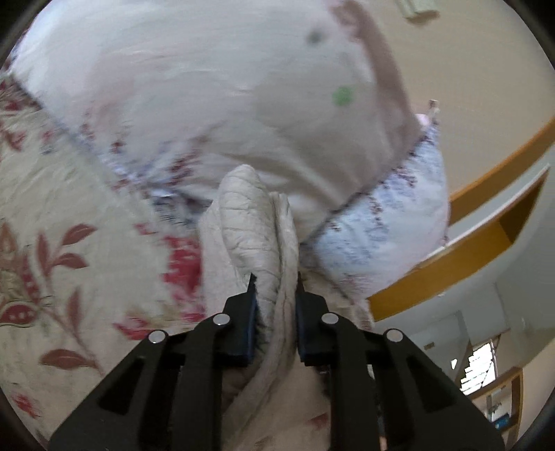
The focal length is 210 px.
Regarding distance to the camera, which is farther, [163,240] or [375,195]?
[375,195]

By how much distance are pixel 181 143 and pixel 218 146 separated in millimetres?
28

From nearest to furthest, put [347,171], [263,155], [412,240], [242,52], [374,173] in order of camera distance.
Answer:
[242,52] → [263,155] → [347,171] → [374,173] → [412,240]

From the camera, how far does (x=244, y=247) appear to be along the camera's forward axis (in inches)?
4.34

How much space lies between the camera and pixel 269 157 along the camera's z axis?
168mm

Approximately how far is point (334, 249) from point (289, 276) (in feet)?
0.86

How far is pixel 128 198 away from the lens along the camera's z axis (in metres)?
0.16

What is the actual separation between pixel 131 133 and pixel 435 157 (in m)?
0.44

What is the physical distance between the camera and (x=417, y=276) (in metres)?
1.38

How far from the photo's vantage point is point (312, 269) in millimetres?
386

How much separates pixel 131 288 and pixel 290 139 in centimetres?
17.0

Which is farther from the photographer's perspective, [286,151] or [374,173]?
[374,173]

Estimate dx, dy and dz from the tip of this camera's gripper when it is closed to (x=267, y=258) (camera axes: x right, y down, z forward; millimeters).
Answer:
(-4, -18, -22)

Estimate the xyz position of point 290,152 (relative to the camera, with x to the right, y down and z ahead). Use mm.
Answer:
(11, -62, 170)

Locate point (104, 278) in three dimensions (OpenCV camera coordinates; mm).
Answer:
(-124, 37, 114)

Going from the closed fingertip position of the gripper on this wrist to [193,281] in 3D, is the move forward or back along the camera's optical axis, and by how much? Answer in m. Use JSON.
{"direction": "forward", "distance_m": 0.052}

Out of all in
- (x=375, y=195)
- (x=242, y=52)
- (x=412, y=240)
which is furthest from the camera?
(x=412, y=240)

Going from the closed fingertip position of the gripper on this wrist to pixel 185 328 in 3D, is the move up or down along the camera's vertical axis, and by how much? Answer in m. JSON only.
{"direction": "down", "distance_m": 0.050}

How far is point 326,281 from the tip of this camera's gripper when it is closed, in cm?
34.4

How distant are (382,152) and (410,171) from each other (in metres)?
0.12

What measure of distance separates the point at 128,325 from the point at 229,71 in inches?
7.30

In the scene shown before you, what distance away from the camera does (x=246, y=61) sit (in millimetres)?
105

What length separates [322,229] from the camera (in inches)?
13.40

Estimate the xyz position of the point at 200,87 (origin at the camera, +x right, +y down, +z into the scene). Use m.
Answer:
(-0.049, -0.090, 0.109)

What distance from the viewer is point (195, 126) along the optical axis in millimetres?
129

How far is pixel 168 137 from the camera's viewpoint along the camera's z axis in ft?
0.43

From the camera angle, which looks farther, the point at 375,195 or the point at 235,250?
the point at 375,195
